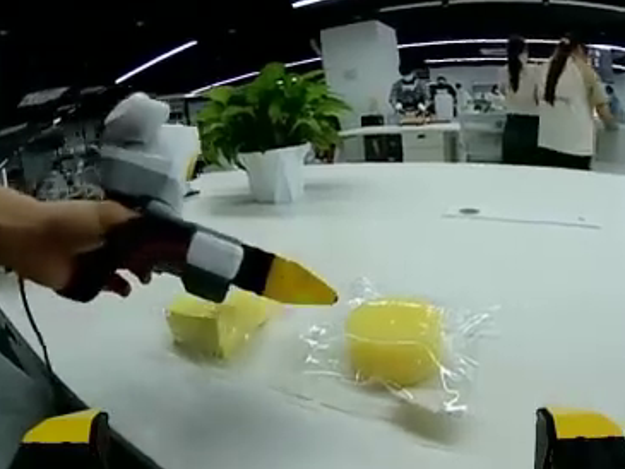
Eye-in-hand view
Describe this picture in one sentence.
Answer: A hand holds a dark device with a yellow tip over a white table with two yellow blocks and a potted plant, while people stand in the office behind.
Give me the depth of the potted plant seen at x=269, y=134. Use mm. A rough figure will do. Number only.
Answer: 787
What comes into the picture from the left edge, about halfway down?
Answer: a person's hand
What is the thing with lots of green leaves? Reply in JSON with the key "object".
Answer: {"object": "potted plant"}
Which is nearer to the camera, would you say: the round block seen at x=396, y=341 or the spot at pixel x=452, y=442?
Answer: spot at pixel x=452, y=442
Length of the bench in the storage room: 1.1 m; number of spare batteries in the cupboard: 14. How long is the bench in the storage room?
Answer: The bench in the storage room is 1.1 m long.
